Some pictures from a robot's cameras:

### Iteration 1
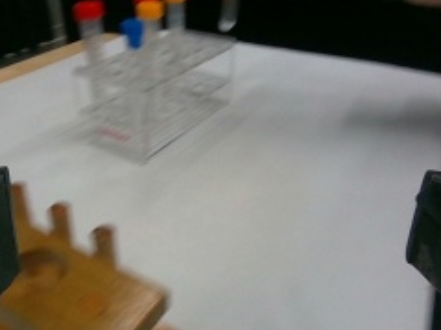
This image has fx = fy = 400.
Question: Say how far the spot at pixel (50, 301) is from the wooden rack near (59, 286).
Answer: Straight line: 6 millimeters.

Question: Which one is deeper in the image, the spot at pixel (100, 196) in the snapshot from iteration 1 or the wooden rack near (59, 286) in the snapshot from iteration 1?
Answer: the spot at pixel (100, 196) in the snapshot from iteration 1

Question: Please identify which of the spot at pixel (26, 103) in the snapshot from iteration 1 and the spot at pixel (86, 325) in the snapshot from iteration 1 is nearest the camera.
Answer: The spot at pixel (86, 325) in the snapshot from iteration 1 is in front.


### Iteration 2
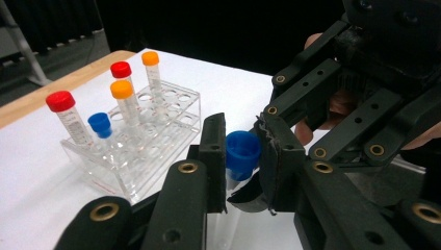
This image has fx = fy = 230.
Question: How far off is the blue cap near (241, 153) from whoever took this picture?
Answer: It's 97 millimeters away.

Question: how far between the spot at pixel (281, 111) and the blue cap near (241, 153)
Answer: Straight line: 49 millimeters.

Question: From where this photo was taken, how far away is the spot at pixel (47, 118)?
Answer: Around 373 millimeters.

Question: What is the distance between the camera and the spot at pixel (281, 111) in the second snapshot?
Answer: Approximately 132 millimeters.

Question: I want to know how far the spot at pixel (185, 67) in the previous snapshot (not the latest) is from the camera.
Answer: Its depth is about 367 millimeters.

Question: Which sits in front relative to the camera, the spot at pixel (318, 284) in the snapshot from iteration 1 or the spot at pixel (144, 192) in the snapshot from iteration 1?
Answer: The spot at pixel (318, 284) in the snapshot from iteration 1 is closest.

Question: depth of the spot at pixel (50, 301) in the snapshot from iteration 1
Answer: 123 millimeters or so.

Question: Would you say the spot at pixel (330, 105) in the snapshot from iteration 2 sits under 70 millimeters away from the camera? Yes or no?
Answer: no

